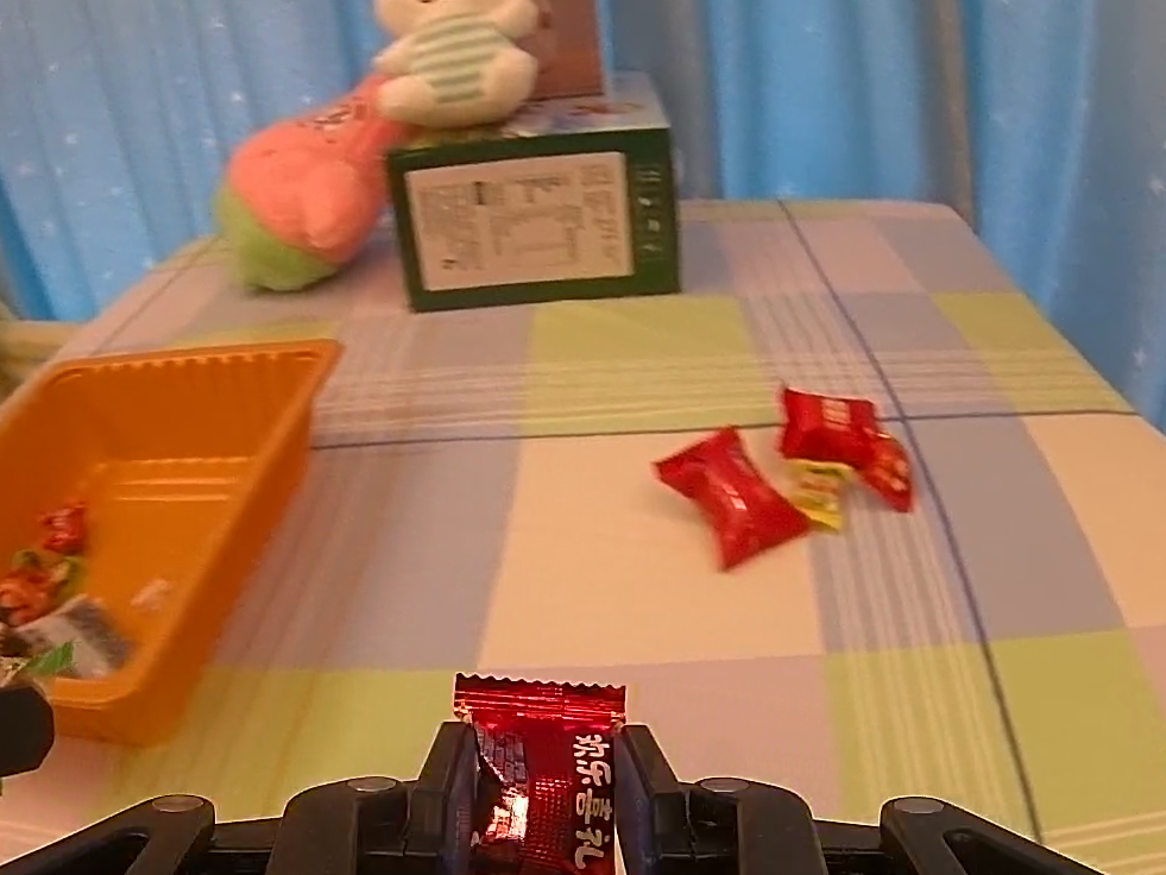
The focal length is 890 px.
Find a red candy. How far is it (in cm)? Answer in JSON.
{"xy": [747, 512], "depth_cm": 40.9}
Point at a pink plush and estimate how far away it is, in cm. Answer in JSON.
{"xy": [304, 190], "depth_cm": 66.1}
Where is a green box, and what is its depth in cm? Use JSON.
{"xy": [555, 202], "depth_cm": 60.3}
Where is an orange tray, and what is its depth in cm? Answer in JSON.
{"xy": [186, 448], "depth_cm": 52.9}
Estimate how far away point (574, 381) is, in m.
0.557
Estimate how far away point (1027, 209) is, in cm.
80.5
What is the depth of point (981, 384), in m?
0.508
